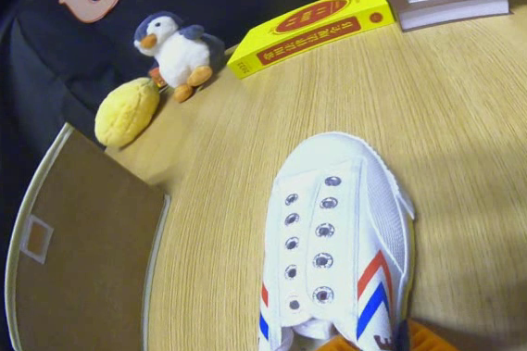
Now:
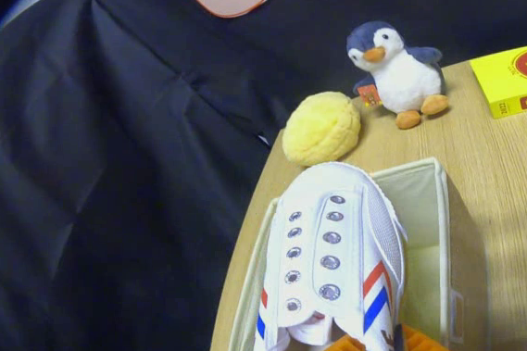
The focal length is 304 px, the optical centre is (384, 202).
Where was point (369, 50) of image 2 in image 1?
[143, 39]
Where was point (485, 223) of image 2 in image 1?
[177, 183]
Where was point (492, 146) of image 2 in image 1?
[219, 108]
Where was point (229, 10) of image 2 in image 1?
[91, 16]
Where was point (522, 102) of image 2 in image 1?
[261, 57]
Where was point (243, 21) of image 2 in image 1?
[102, 24]
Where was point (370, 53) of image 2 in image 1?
[144, 41]
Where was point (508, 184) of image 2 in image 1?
[208, 143]
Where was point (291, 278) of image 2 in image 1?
moved
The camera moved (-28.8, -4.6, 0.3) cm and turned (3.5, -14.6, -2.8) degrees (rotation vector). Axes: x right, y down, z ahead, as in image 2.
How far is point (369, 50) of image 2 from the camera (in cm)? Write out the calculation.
Same point in image 1: (143, 39)
Lens distortion: too large to triangulate
Depth by eye ≈ 44.2 cm
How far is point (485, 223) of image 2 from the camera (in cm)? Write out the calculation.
Same point in image 1: (177, 183)
Lens distortion: too large to triangulate
Depth by eye ≈ 35.9 cm
